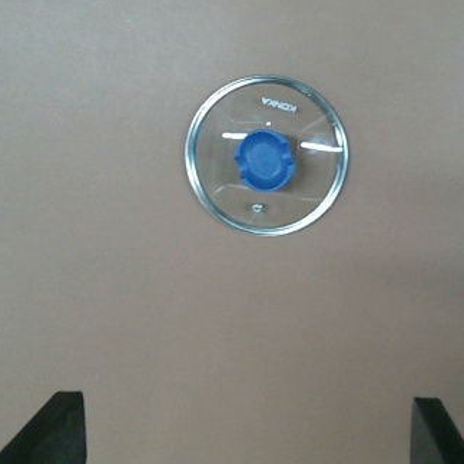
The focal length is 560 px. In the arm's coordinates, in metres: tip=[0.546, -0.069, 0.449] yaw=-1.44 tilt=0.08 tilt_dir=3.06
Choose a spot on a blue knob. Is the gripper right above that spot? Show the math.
Blue knob: at (265, 159)
Spot straight below the gripper: (281, 207)
Gap right in the image ≈ -0.014 m
Gap up in the image ≈ 0.056 m
Image right, in the arm's axes = (cos(yaw), sin(yaw)) = (cos(-1.44), sin(-1.44)) = (0.130, -0.991)
Image up, in the arm's axes = (-sin(yaw), cos(yaw)) = (0.991, 0.130)
Move = gap right × image right + gap up × image up = -0.014 × (0.130, -0.991) + 0.056 × (0.991, 0.130) = (0.054, 0.021) m
New position = tip + move = (0.546, -0.069) + (0.054, 0.021) = (0.600, -0.048) m
Distance to move = √(0.054² + 0.021²) = 0.058 m
Lined up (within 0.02 m)? 0.058 ≥ 0.02, so no
